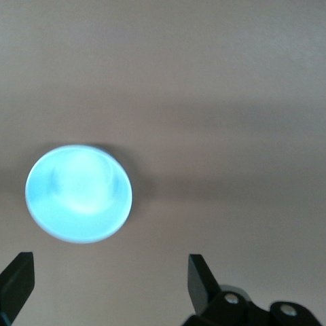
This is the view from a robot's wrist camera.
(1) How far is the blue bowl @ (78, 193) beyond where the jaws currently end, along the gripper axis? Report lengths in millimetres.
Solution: Approximately 176 millimetres
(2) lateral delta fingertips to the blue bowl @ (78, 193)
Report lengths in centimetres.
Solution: 5.5 centimetres left
